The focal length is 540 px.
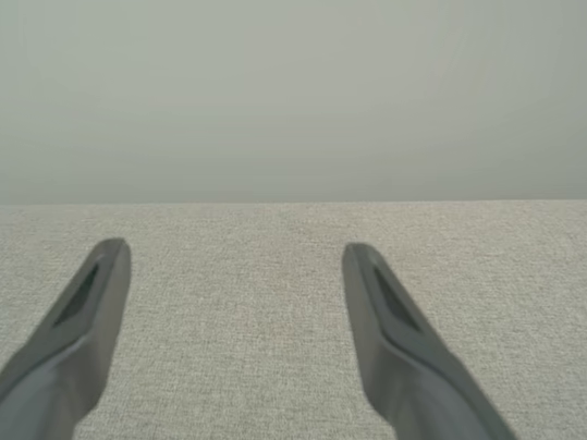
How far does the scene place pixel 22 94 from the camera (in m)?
0.599

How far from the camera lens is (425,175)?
60.0 centimetres

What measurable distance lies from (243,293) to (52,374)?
247 mm

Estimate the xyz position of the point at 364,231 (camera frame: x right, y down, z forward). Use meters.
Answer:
(0.048, 0.008, 0.385)

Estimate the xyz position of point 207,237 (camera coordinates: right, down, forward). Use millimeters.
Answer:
(-61, 13, 373)

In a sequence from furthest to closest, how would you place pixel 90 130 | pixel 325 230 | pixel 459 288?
pixel 90 130 → pixel 325 230 → pixel 459 288

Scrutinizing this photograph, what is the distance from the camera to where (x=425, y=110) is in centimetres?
56.2

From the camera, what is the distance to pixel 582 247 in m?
0.372

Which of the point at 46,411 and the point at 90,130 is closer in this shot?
the point at 46,411

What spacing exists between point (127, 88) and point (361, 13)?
0.262m

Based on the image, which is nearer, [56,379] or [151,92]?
[56,379]

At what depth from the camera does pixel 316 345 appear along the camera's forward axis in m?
0.284

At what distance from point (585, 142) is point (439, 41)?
0.178m

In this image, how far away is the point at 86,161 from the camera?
637 mm

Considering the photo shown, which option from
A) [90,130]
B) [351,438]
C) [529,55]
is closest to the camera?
[351,438]

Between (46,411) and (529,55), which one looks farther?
(529,55)

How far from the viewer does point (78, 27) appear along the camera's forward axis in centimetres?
55.0

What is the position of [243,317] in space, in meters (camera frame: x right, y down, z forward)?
(-0.029, 0.054, 0.299)

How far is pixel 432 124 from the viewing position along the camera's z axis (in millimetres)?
569

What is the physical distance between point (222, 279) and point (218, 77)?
0.302 metres

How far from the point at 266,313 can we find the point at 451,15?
35.8 cm

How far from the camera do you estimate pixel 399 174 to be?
23.67 inches

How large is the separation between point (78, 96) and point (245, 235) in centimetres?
34.3
